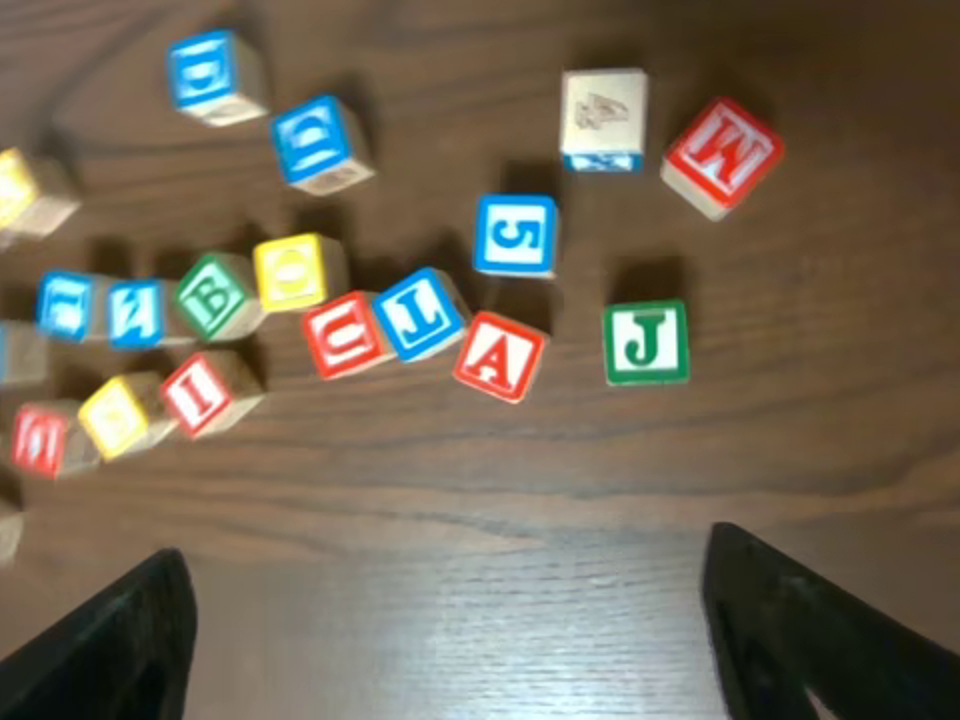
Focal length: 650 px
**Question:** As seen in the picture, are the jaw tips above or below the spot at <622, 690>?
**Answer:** above

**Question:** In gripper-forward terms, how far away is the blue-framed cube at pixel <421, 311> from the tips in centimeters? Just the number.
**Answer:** 17.9

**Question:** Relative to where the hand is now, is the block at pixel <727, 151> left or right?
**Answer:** right

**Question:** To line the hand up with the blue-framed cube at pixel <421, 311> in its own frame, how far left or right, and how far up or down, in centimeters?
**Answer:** 0.5 left; 2.3 down

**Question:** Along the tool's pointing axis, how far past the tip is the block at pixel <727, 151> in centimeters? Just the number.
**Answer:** 17.2

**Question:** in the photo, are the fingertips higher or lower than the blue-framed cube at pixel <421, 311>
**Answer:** lower

